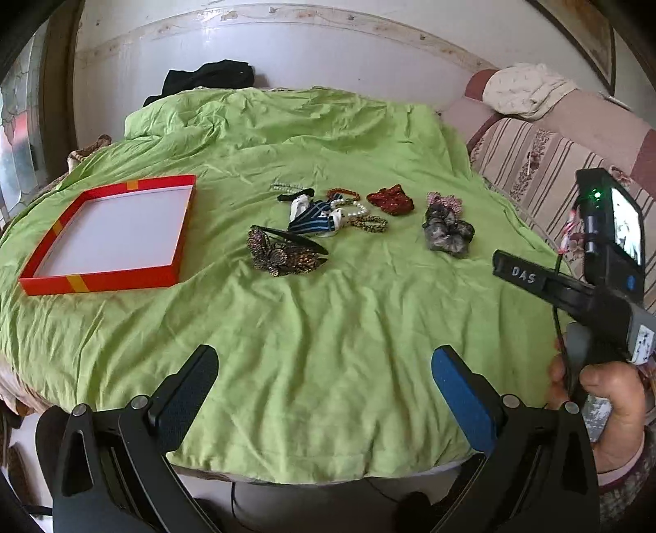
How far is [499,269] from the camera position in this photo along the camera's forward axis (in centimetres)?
15.6

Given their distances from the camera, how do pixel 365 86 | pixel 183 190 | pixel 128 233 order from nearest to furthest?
pixel 128 233
pixel 183 190
pixel 365 86

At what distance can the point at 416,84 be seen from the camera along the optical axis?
2.591ft

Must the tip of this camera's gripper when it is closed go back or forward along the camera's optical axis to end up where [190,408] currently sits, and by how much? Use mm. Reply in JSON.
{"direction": "back", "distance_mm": 57}

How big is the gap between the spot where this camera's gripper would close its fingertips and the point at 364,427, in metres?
0.100

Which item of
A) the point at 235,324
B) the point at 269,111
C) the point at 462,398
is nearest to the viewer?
the point at 462,398

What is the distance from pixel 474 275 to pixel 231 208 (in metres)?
0.394

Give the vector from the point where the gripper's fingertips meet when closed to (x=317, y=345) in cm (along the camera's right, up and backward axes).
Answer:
(-0.7, -2.9, -8.9)

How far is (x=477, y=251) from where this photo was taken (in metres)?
0.397

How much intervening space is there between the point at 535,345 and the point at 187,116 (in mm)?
973

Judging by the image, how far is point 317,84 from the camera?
790 millimetres

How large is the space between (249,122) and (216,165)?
0.198m

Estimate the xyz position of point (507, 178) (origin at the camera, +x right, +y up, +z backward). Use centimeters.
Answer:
(53.2, 28.0, -56.1)

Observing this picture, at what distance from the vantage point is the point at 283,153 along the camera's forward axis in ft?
1.925

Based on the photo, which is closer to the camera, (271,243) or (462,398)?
(462,398)

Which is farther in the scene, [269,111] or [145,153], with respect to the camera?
[269,111]

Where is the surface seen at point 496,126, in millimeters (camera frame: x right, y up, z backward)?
(567, 490, -587)

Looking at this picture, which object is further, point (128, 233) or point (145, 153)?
point (145, 153)

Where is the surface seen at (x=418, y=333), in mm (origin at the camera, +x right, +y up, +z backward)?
(95, -62, -242)

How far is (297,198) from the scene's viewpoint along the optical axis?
37.1cm

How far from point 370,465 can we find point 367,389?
67 mm

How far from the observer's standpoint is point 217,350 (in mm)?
199

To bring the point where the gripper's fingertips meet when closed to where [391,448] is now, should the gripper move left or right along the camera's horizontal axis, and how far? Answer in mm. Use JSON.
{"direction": "right", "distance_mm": 52}

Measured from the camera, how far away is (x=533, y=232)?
465 millimetres

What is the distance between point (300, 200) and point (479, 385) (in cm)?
33.7

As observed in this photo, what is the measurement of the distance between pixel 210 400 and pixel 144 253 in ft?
0.696

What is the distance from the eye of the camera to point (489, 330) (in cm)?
24.5
